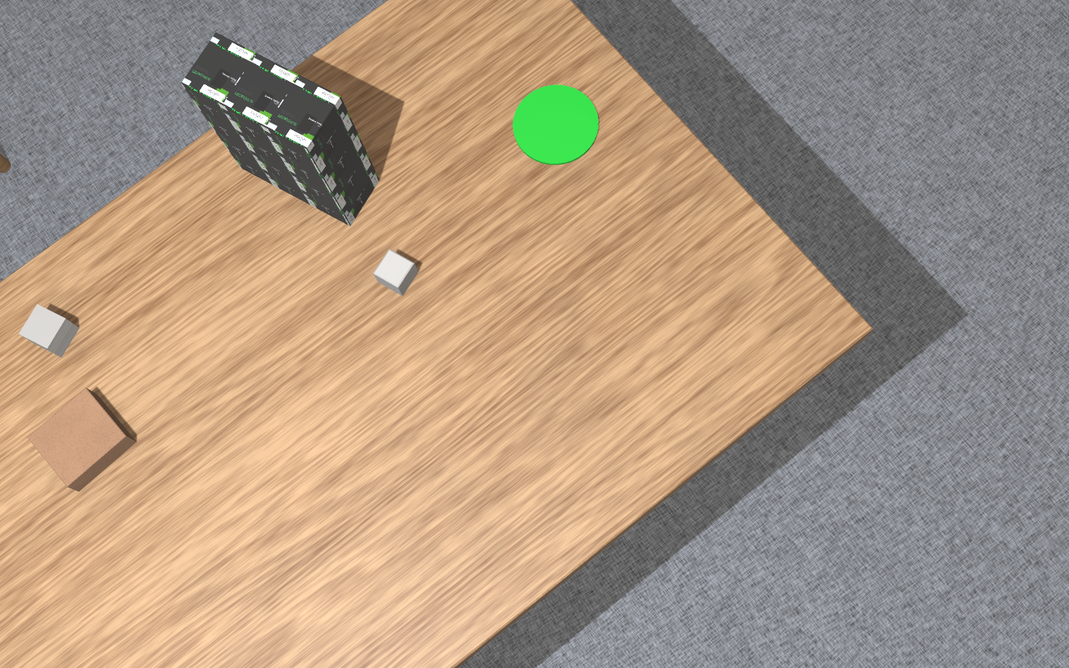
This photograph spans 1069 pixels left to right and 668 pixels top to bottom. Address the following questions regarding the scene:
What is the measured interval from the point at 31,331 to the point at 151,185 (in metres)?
0.212

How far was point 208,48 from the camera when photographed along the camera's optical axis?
4.296 feet

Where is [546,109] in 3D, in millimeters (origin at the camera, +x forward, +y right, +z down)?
(1496, 14, -252)

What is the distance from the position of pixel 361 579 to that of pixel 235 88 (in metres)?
0.511

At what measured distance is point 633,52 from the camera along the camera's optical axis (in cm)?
253.6

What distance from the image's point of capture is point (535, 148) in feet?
4.869

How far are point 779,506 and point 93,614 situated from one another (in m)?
1.261

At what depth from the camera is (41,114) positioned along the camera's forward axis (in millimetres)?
2584

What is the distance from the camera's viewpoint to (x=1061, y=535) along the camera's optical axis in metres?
2.238

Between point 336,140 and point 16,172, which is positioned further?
point 16,172

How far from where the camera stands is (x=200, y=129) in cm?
255.2

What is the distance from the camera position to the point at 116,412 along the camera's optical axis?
1437 millimetres

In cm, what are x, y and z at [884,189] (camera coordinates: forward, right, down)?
(242.6, 64.0, -26.3)

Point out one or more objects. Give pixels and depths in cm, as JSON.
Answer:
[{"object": "block", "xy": [48, 331], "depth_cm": 142.8}]

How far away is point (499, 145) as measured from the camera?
1492 mm

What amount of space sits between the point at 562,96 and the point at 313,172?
317mm

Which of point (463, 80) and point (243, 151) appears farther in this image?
point (463, 80)

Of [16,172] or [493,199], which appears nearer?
[493,199]
